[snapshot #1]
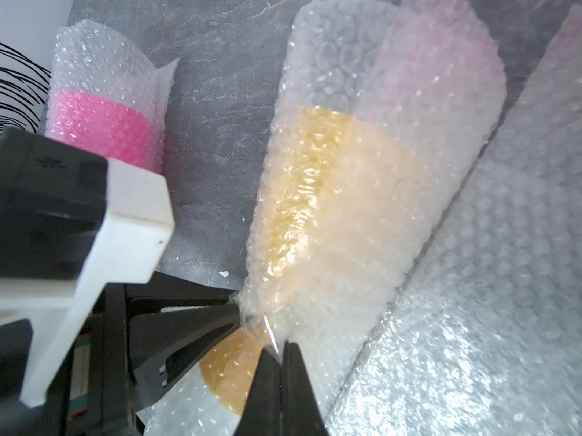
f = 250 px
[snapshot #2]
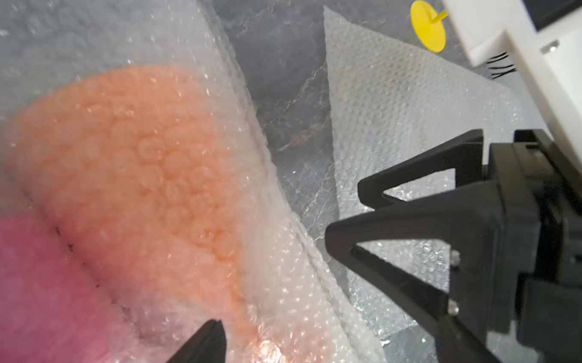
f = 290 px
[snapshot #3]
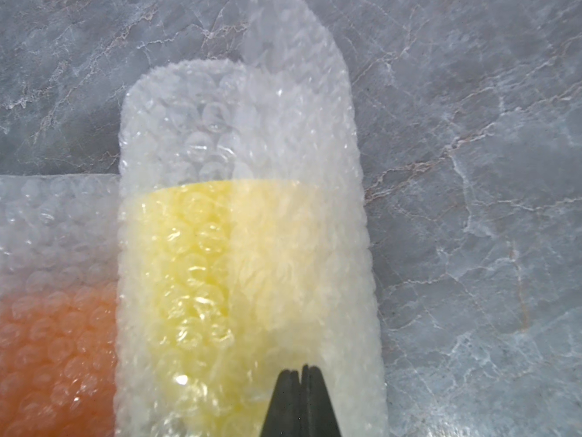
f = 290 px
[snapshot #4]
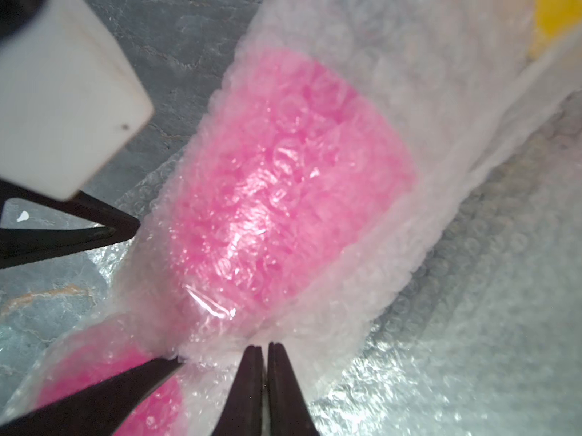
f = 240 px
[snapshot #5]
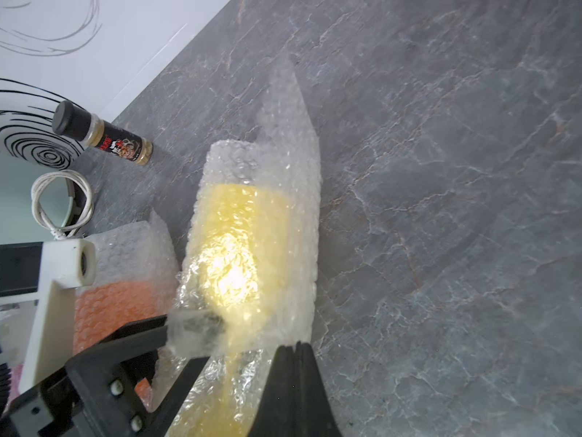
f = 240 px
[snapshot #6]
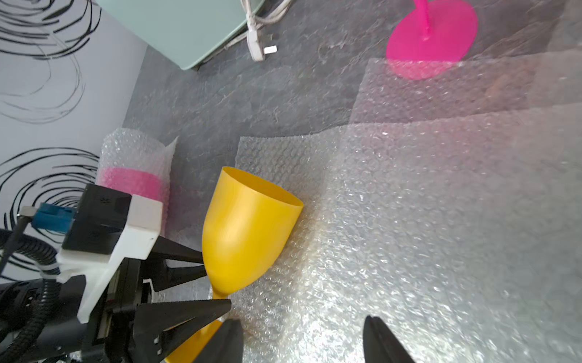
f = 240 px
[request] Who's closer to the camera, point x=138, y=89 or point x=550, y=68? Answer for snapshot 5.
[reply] point x=550, y=68
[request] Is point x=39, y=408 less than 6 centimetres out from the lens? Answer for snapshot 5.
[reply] nope
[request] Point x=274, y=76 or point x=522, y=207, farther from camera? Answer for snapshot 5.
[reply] point x=274, y=76
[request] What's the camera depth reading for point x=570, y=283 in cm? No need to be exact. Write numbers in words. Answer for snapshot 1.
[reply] fourteen centimetres
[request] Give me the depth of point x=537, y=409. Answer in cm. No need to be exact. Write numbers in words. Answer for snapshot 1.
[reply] fourteen centimetres
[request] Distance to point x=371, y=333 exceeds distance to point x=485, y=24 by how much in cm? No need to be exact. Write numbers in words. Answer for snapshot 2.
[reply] fifteen centimetres
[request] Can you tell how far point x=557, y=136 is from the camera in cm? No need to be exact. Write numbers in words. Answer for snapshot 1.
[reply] fifteen centimetres
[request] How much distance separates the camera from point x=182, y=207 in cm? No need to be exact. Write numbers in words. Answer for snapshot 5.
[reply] thirty-two centimetres
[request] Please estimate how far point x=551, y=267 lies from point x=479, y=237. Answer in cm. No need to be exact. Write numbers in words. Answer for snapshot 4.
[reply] four centimetres
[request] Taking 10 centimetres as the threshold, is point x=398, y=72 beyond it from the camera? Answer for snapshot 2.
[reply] yep
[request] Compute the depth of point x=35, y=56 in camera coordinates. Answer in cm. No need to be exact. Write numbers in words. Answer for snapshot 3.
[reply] twenty-four centimetres
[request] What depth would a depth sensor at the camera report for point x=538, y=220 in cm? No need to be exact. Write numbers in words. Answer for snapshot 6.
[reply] fourteen centimetres
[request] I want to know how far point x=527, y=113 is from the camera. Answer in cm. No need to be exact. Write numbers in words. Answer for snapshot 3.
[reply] fifteen centimetres
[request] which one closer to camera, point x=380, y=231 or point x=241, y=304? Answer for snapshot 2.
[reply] point x=380, y=231
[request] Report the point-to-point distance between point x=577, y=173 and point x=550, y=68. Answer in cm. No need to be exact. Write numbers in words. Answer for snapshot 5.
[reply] seven centimetres
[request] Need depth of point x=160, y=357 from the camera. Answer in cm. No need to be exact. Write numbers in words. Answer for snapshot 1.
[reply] twelve centimetres
